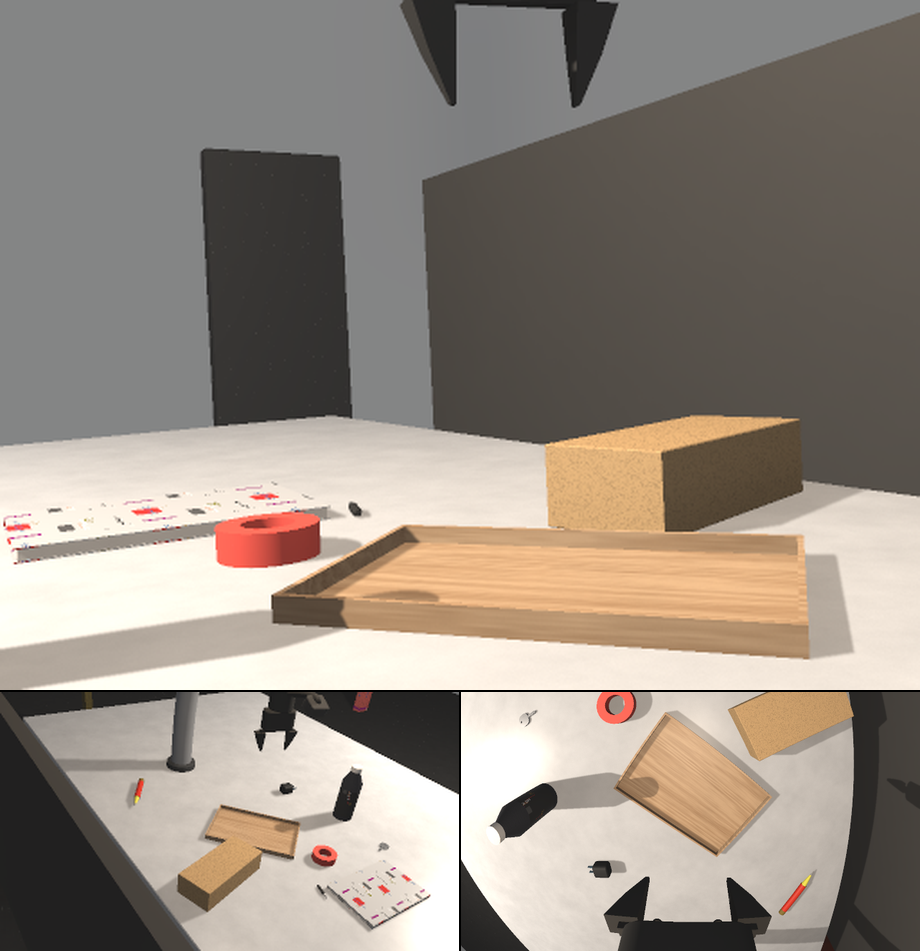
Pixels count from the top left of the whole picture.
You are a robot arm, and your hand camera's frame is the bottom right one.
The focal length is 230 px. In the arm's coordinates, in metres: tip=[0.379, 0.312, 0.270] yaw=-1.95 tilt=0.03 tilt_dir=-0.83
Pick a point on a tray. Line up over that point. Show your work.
Tray: at (691, 786)
Where the gripper would land: (687, 789)
Gap right in the picture ≈ 0.006 m
Gap up in the picture ≈ 0.006 m
Picture right, in the arm's axes = (cos(yaw), sin(yaw)) = (cos(-1.95), sin(-1.95)) = (-0.370, -0.929)
Picture up, in the arm's axes = (-sin(yaw), cos(yaw)) = (0.929, -0.370)
Move = gap right * picture right + gap up * picture up = 0.006 * (-0.370, -0.929) + 0.006 * (0.929, -0.370) = (0.003, -0.008) m
Goal = tip + move = (0.379, 0.312) + (0.003, -0.008) = (0.382, 0.304) m
Length of the move = sqrt(0.003^2 + (-0.008)^2) = 0.009 m
Already lined up (within 0.02 m)? 0.009 < 0.02, so yes
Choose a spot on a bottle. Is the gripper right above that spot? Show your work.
Bottle: at (522, 812)
Where the gripper would land: (687, 789)
Gap right in the picture ≈ -0.249 m
Gap up in the picture ≈ 0.002 m
Picture right, in the arm's axes = (cos(yaw), sin(yaw)) = (cos(-1.95), sin(-1.95)) = (-0.370, -0.929)
Picture up, in the arm's axes = (-sin(yaw), cos(yaw)) = (0.929, -0.370)
Move = gap right * picture right + gap up * picture up = -0.249 * (-0.370, -0.929) + 0.002 * (0.929, -0.370) = (0.094, 0.231) m
Goal = tip + move = (0.379, 0.312) + (0.094, 0.231) = (0.473, 0.543) m
Length of the move = sqrt(0.094^2 + 0.231^2) = 0.249 m
Lined up (within 0.02 m)? 0.249 >= 0.02, so no
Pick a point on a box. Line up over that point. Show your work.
Box: at (787, 719)
Where the gripper would land: (687, 789)
Gap right in the picture ≈ 0.140 m
Gap up in the picture ≈ 0.127 m
Picture right, in the arm's axes = (cos(yaw), sin(yaw)) = (cos(-1.95), sin(-1.95)) = (-0.370, -0.929)
Picture up, in the arm's axes = (-sin(yaw), cos(yaw)) = (0.929, -0.370)
Move = gap right * picture right + gap up * picture up = 0.140 * (-0.370, -0.929) + 0.127 * (0.929, -0.370) = (0.066, -0.177) m
Goal = tip + move = (0.379, 0.312) + (0.066, -0.177) = (0.445, 0.135) m
Length of the move = sqrt(0.066^2 + (-0.177)^2) = 0.189 m
Already lined up (within 0.02 m)? 0.189 >= 0.02, so no
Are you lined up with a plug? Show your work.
Plug: at (601, 869)
Where the gripper would land: (687, 789)
Gap right in the picture ≈ -0.169 m
Gap up in the picture ≈ -0.152 m
Picture right, in the arm's axes = (cos(yaw), sin(yaw)) = (cos(-1.95), sin(-1.95)) = (-0.370, -0.929)
Picture up, in the arm's axes = (-sin(yaw), cos(yaw)) = (0.929, -0.370)
Move = gap right * picture right + gap up * picture up = -0.169 * (-0.370, -0.929) + (-0.152) * (0.929, -0.370) = (-0.079, 0.213) m
Goal = tip + move = (0.379, 0.312) + (-0.079, 0.213) = (0.300, 0.525) m
Length of the move = sqrt((-0.079)^2 + 0.213^2) = 0.227 m
Lined up (within 0.02 m)? 0.227 >= 0.02, so no
